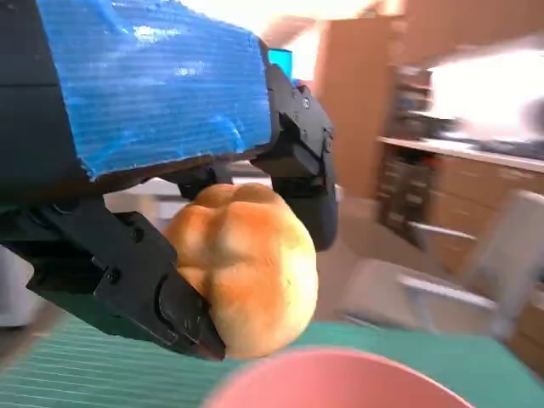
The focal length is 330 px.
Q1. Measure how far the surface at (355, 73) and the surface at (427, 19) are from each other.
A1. 1.19 m

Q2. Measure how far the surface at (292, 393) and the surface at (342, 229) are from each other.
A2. 3.02 m

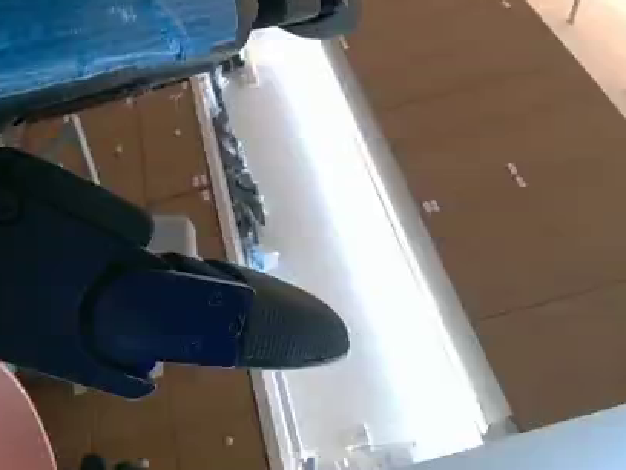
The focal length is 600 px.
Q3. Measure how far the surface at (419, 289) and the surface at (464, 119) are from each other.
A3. 0.73 m

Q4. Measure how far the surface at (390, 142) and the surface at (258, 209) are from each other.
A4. 0.67 m

